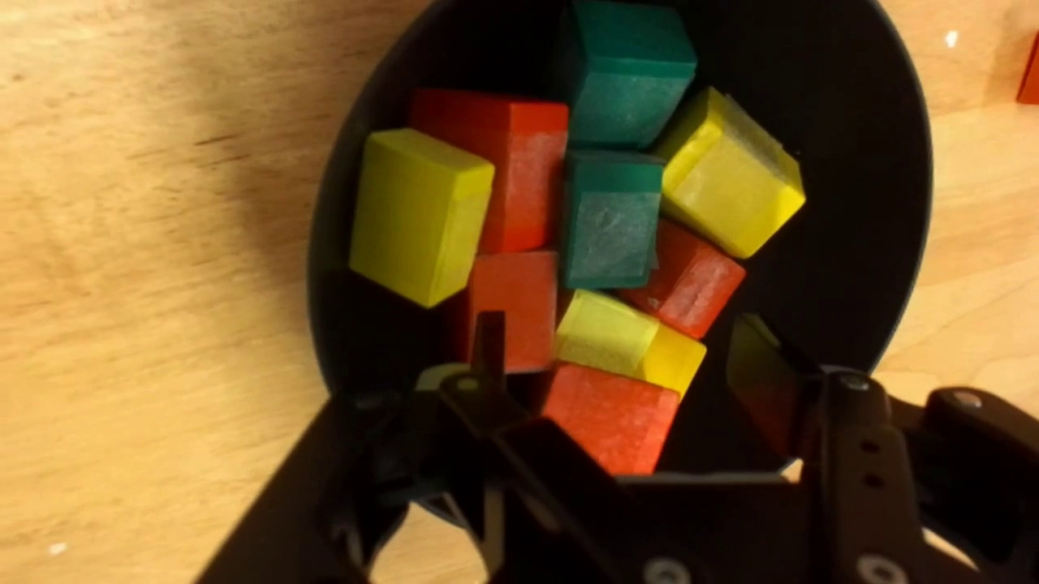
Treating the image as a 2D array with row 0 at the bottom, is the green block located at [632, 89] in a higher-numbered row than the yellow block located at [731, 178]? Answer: yes
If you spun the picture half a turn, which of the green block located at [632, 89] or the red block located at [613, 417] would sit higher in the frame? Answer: the red block
